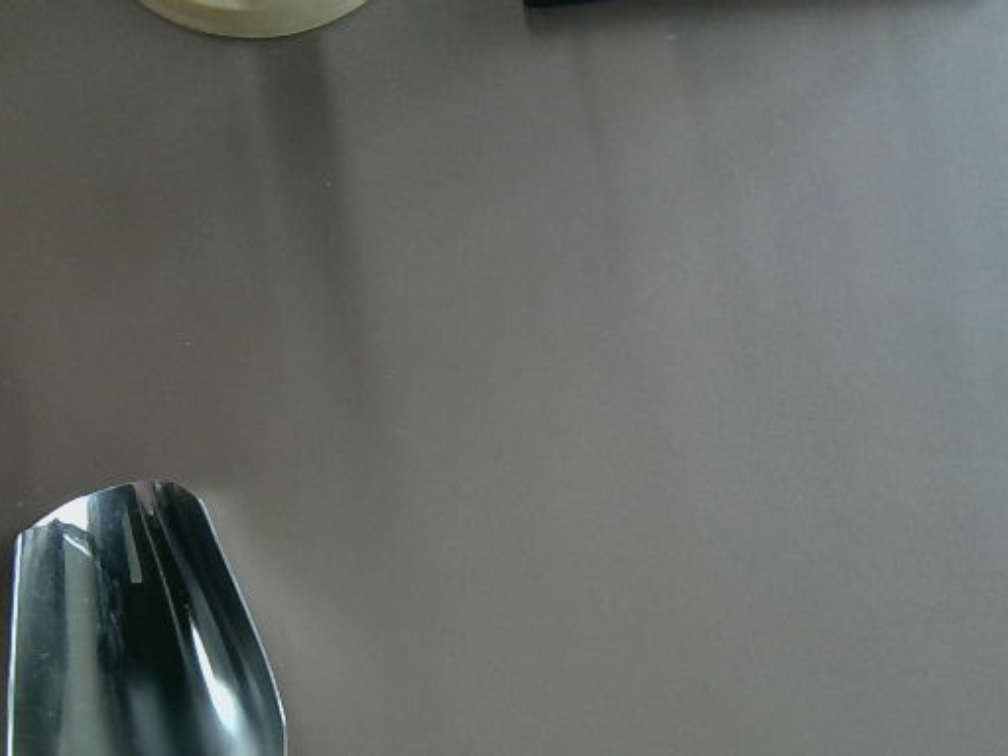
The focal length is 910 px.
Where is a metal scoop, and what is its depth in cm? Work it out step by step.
Location: (148, 723)
Endpoints: (8, 713), (282, 713)
Size in the image = 282 - 8 = 274 px
True size: about 9.9 cm
Distance = focal length * true size / size in the image = 910 * 9.9 / 274 = 32.9 cm
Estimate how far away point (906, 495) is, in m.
0.367
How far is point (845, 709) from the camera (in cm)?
36.5
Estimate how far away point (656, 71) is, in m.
0.368
